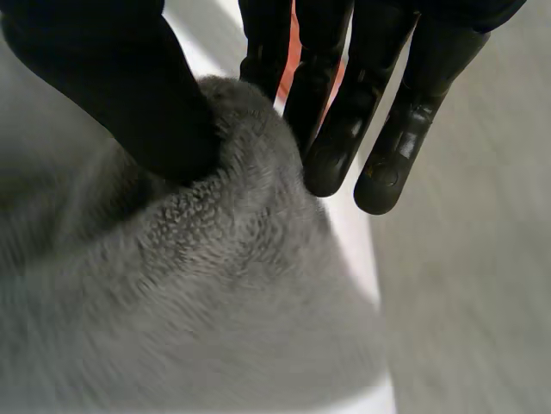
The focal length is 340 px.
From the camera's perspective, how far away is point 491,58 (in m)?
0.700

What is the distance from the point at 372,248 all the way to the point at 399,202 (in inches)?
4.48

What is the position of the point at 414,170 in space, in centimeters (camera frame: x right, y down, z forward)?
(29.9, -7.1, 71.3)

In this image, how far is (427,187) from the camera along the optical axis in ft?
2.249

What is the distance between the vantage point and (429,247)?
0.646 metres

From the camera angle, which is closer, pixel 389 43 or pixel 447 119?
pixel 389 43

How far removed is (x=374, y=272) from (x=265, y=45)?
23.51 inches

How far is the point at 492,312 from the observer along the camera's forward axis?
55.7 cm

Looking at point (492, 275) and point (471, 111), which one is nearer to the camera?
point (492, 275)

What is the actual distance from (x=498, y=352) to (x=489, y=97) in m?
0.478

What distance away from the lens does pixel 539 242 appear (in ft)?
1.814

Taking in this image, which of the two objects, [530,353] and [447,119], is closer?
[530,353]

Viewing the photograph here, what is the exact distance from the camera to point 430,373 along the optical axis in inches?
22.66

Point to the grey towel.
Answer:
[225, 302]

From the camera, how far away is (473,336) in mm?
559

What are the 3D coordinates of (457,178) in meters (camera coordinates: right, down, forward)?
(0.361, -0.049, 0.658)

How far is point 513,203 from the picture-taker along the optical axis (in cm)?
59.2

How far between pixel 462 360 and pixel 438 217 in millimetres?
253
